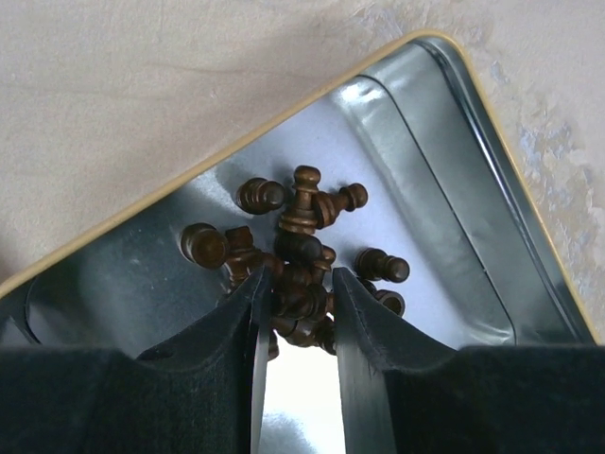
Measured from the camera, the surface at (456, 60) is 5.9 inches away.
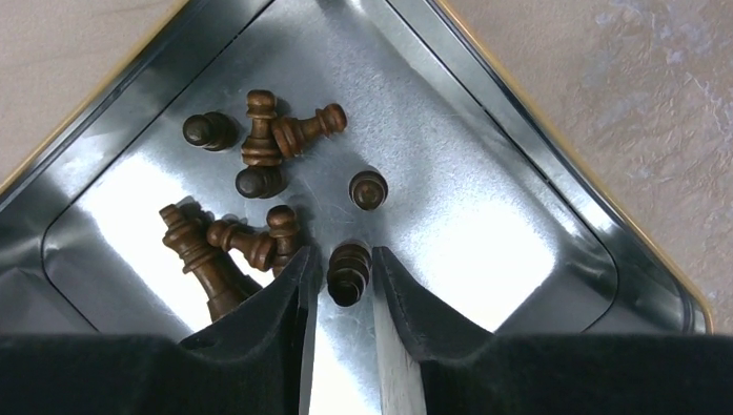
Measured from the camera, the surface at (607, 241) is 7.1 inches away.
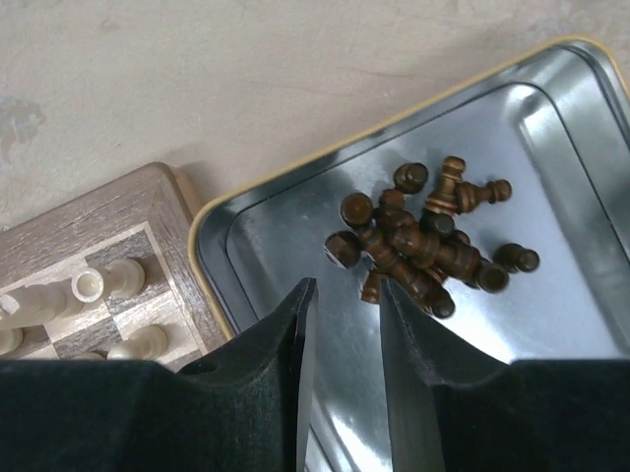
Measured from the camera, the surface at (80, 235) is 8.0 inches away.
